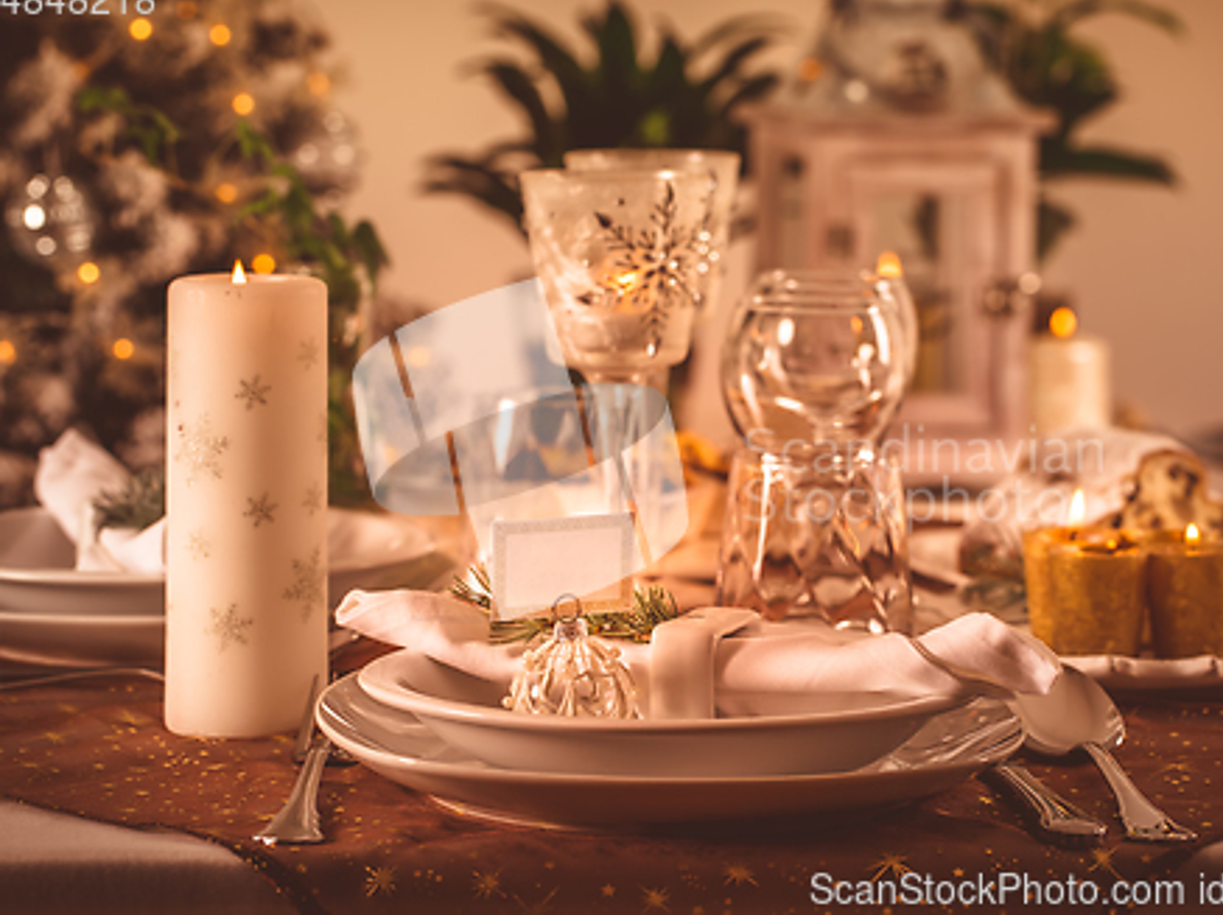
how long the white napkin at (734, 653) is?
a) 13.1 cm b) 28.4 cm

b

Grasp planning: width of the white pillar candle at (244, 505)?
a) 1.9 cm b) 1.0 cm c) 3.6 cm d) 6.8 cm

d

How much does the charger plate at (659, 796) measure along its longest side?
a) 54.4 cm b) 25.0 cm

b

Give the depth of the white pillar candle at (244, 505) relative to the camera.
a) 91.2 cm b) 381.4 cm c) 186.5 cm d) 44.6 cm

a

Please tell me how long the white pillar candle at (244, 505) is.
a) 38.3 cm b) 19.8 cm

b

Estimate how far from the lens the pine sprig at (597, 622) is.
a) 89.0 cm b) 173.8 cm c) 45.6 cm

a

